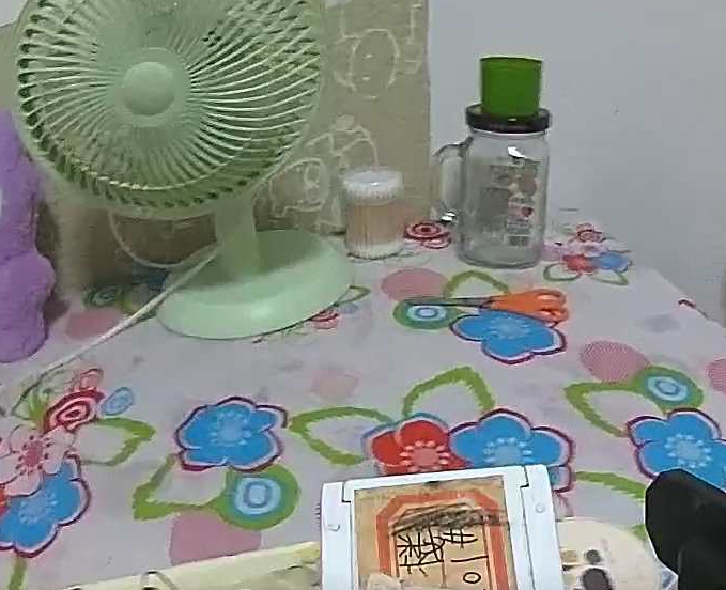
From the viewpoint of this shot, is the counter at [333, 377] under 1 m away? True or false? true
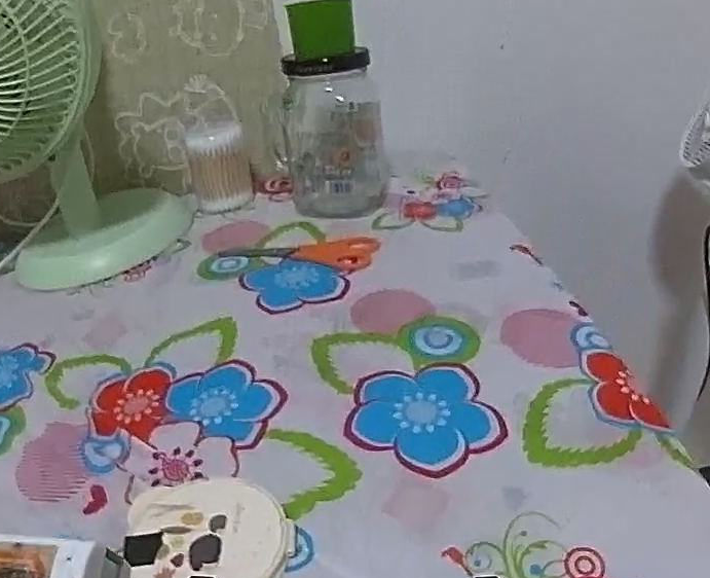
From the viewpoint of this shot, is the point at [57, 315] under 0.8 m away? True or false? true
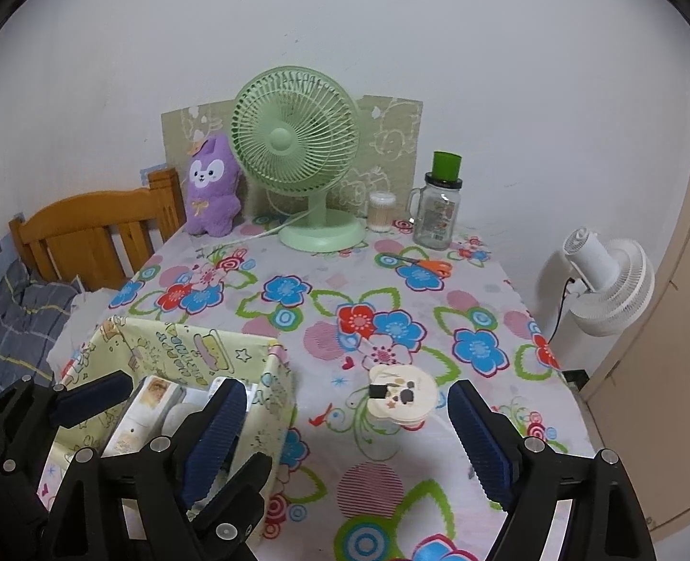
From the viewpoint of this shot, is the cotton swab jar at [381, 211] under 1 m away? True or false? true
